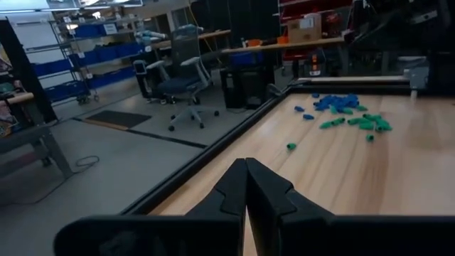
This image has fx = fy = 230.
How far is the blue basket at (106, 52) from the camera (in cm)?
485.7
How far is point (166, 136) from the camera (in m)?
2.74
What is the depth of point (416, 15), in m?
0.38
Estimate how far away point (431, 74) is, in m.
0.53
